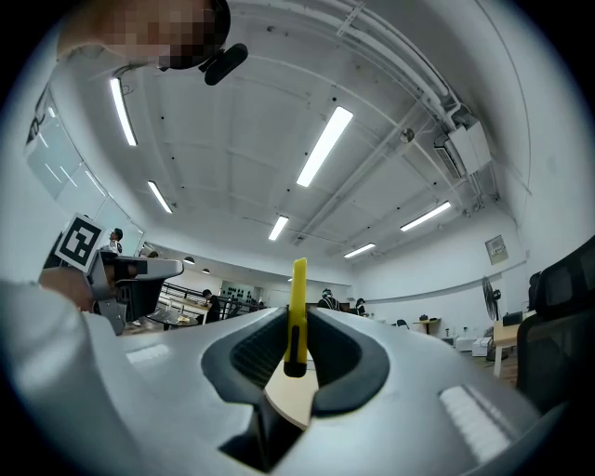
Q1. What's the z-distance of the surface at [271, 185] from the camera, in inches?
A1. 128.6 inches.

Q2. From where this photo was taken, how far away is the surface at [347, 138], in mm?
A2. 2038 millimeters.

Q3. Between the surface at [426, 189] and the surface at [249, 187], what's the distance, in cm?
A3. 420.6 centimeters.

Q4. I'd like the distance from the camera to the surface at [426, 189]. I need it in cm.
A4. 238.8 centimeters.

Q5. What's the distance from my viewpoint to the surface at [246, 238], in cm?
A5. 479.3 centimeters.

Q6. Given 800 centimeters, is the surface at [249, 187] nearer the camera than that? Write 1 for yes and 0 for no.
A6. 1

